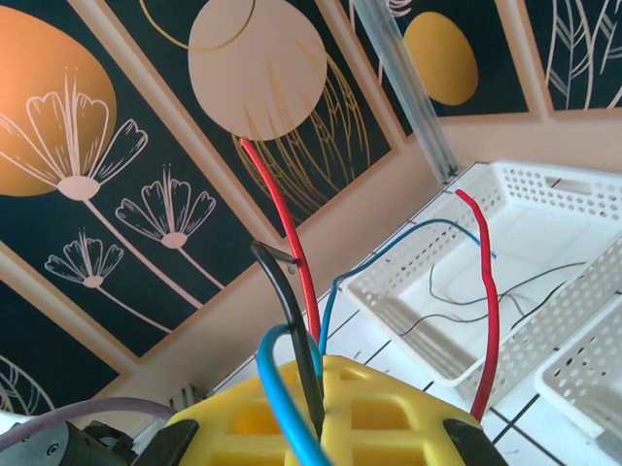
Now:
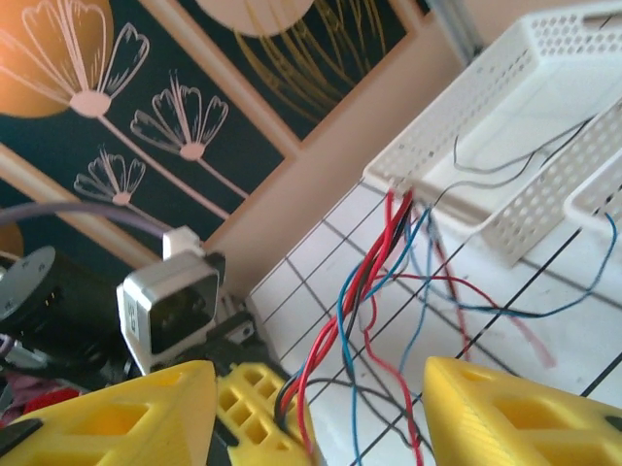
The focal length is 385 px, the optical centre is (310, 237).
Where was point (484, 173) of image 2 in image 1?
[457, 304]
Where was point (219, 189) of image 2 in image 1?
[195, 279]
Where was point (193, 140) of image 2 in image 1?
[177, 230]
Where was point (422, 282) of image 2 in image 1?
hidden
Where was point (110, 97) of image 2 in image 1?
[99, 183]
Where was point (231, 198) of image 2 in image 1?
[207, 288]
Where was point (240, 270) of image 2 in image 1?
[206, 361]
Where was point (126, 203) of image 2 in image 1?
[97, 286]
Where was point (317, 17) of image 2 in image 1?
[310, 129]
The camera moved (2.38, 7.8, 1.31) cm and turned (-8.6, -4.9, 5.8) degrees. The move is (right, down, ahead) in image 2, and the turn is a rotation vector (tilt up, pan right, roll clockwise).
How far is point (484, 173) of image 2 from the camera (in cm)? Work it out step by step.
Match in image 1: (457, 304)
Lens distortion: small
Corrected for the turn = (457, 304) rotated by (8.6, 4.9, -5.8) degrees = (497, 230)
Disparity in y = 230 − 173 = 57 px
Pixels from centre = 230 − 237 = -7 px
Depth = (focal length × move down − pixels from centre × move ahead) ÷ disparity = (385 × 7.8 − (-7) × 1.31) ÷ 57 = (3003 − (-9.17)) ÷ 57 = 3012.17 ÷ 57 = 52.8 cm
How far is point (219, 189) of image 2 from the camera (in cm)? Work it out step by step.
Match in image 1: (195, 279)
Lens distortion: small
Corrected for the turn = (195, 279) rotated by (8.6, 4.9, -5.8) degrees = (233, 230)
Disparity in y = 230 − 189 = 41 px
Pixels from centre = 230 − 237 = -7 px
Depth = (focal length × move down − pixels from centre × move ahead) ÷ disparity = (385 × 7.8 − (-7) × 1.31) ÷ 41 = (3003 − (-9.17)) ÷ 41 = 3012.17 ÷ 41 = 73.5 cm
